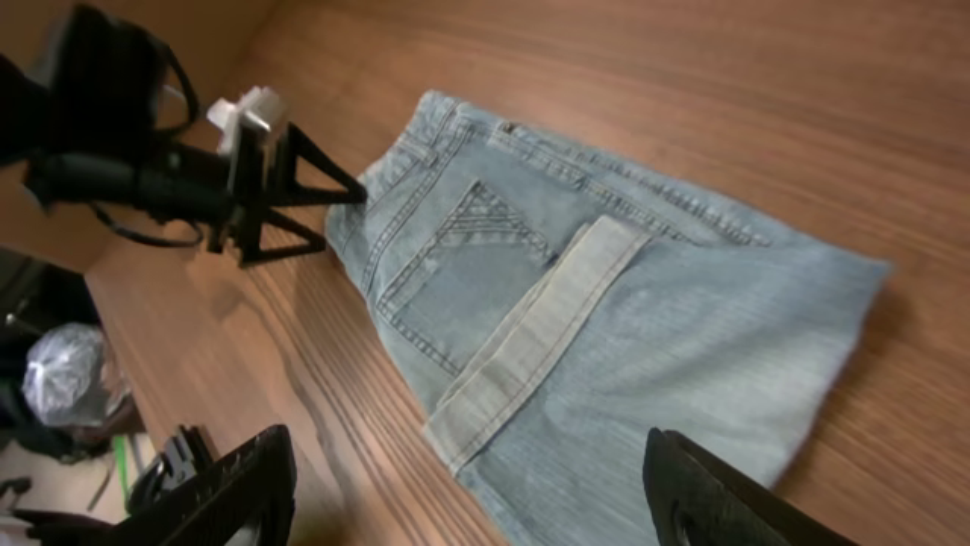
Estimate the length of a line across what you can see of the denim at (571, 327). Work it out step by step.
Real size ≈ 26.0 cm
Opposite edges: (492, 518), (640, 165)
Size in pixels = √((640 − 492)² + (518 − 165)²) = 383 px
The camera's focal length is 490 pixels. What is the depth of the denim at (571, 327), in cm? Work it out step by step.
Depth = focal length × real size ÷ size in pixels = 490 × 26.0 ÷ 383 = 33.3 cm
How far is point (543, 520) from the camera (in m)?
0.299
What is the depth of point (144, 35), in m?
0.346
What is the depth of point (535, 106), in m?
0.426
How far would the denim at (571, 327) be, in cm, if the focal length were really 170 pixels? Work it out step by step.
Depth = focal length × real size ÷ size in pixels = 170 × 26.0 ÷ 383 = 11.5 cm
